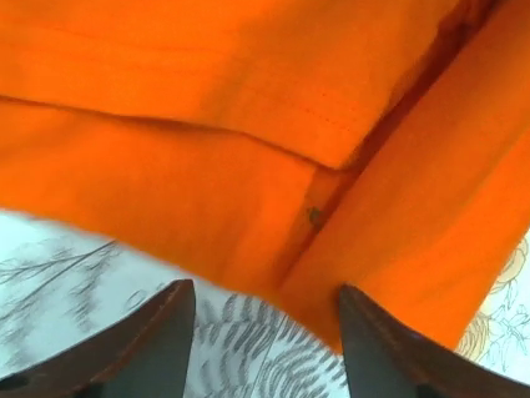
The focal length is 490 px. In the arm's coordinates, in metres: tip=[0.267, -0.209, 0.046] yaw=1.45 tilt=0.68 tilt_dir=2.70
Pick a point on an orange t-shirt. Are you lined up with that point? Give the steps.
Orange t-shirt: pixel (297, 115)
Where the gripper would land if lowered vertically: (251, 273)
Gap right in the image ≈ 0.015 m
Gap up in the image ≈ 0.053 m
Image right, in the arm's axes = (cos(yaw), sin(yaw)) = (cos(1.45), sin(1.45)) = (0.121, 0.993)
Image up, in the arm's axes = (-sin(yaw), cos(yaw)) = (-0.993, 0.121)
Move = gap right × image right + gap up × image up = 0.015 × (0.121, 0.993) + 0.053 × (-0.993, 0.121) = (-0.051, 0.021) m
Target = tip + move = (0.267, -0.209) + (-0.051, 0.021) = (0.216, -0.188) m
Length of the move = √((-0.051)² + 0.021²) = 0.055 m
Lined up (within 0.02 m)? 0.055 ≥ 0.02, so no
